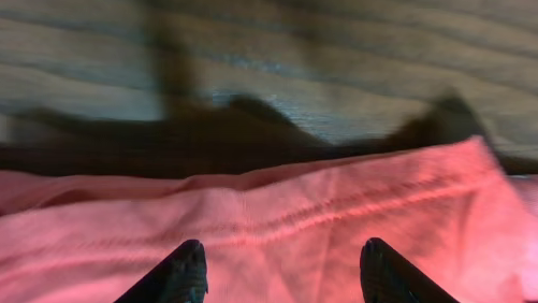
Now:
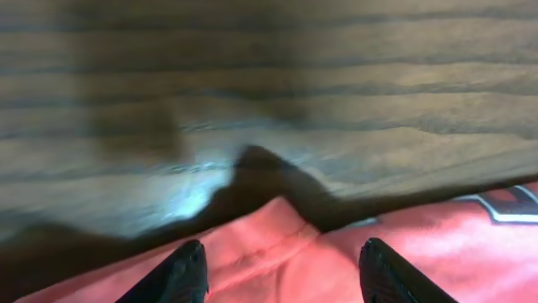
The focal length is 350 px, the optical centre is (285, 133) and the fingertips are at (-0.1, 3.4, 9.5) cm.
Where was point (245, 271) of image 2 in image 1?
[438, 190]
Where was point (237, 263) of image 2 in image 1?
[432, 182]
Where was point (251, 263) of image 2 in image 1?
[446, 185]
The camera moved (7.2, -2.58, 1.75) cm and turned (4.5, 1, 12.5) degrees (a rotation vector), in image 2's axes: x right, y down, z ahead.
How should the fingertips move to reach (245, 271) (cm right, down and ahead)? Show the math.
Same point in image 1: (438, 190)
Lens distortion: small
Corrected for the turn = (438, 190) rotated by (-4.5, -1, -12.5) degrees = (444, 184)
Shift in x = 444 - 245 = 199 px
Pixels from centre = 444 - 285 = 159 px
Depth = (focal length * move right - pixels from centre * move ahead) / shift = (350 * 7.2 - 159 * 1.75) / 199 = (2520 - 278.25) / 199 = 2241.75 / 199 = 11.3 cm
Right of the camera = (x - centre x) * depth / focal length = (245 - 285) * 11.3 / 350 = -1.3 cm
Down from the camera = (y - centre y) * depth / focal length = (271 - 133) * 11.3 / 350 = 4.5 cm
From the fingertips = (right, down, depth) - fingertips = (-1.3, 4.5, 11.3) - (-0.1, 3.4, 9.5) = (-1.2, 1.1, 1.8) cm
Would the fingertips close on that exact spot? maybe
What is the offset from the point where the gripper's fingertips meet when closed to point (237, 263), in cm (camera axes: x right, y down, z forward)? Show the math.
Same point in image 1: (432, 182)
Lens distortion: small
Corrected for the turn = (432, 182) rotated by (-4.5, -1, -12.5) degrees = (437, 177)
Shift in x = 437 - 237 = 200 px
Pixels from centre = 437 - 285 = 152 px
Depth = (focal length * move right - pixels from centre * move ahead) / shift = (350 * 7.2 - 152 * 1.75) / 200 = (2520 - 266) / 200 = 2254 / 200 = 11.3 cm
Right of the camera = (x - centre x) * depth / focal length = (237 - 285) * 11.3 / 350 = -1.5 cm
Down from the camera = (y - centre y) * depth / focal length = (263 - 133) * 11.3 / 350 = 4.2 cm
From the fingertips = (right, down, depth) - fingertips = (-1.5, 4.2, 11.3) - (-0.1, 3.4, 9.5) = (-1.4, 0.8, 1.8) cm
Would the fingertips close on that exact spot? maybe
